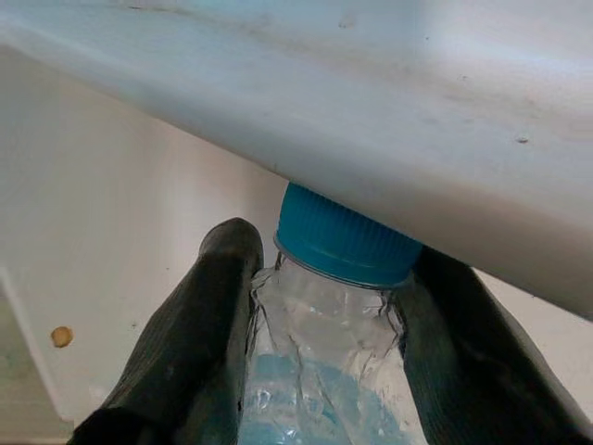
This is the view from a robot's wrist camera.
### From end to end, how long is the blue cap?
about 0.028 m

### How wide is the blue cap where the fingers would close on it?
about 0.014 m

